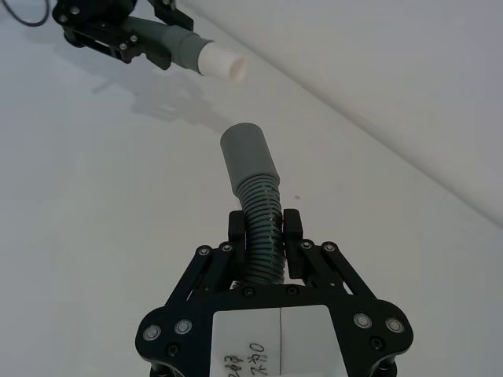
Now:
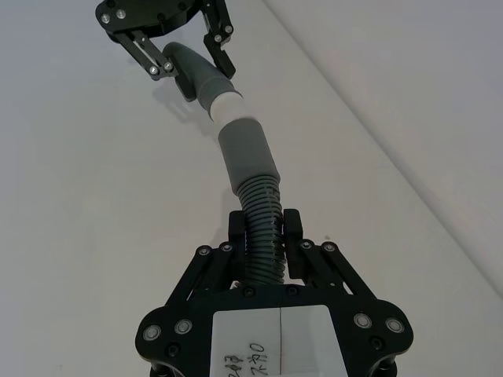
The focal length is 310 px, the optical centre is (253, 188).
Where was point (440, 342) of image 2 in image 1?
[416, 265]
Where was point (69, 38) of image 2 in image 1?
out of view
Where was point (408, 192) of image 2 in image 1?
[356, 141]
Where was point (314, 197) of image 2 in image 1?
hidden
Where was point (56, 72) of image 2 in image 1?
out of view
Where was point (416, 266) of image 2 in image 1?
[378, 204]
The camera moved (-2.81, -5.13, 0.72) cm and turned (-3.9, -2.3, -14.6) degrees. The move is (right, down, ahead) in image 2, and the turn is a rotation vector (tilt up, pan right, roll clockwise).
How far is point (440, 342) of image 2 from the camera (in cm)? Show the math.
Same point in image 1: (416, 265)
Lens distortion: small
With the camera's turn undone = (416, 265) rotated by (3.9, 2.3, 14.6) degrees = (407, 284)
Disparity in y = 284 - 342 = -58 px
Pixels from centre = 284 - 188 = 96 px
Depth = (focal length × move down - pixels from centre × move ahead) / disparity = (310 × (-5.13) - 96 × 0.72) / (-58) = (-1590.3 - 69.12) / (-58) = -1659.42 / (-58) = 28.6 cm
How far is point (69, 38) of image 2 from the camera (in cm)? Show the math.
Same point in image 1: out of view, so can't triangulate
Estimated depth ≈ 35.9 cm
